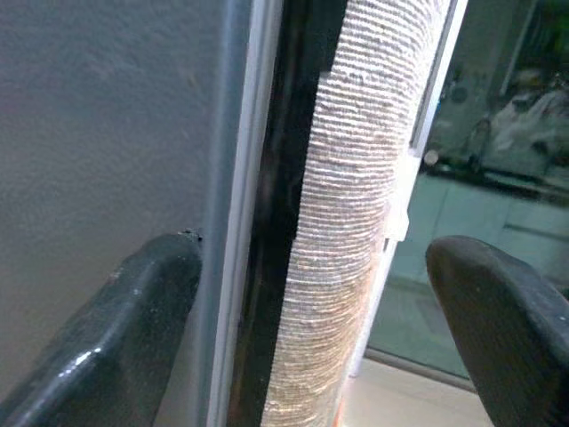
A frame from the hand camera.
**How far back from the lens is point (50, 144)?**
I'd say 0.100 m.

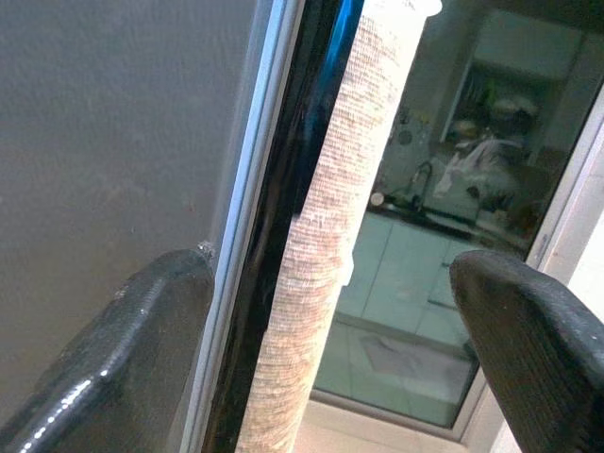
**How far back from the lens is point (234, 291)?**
I'd say 0.108 m.

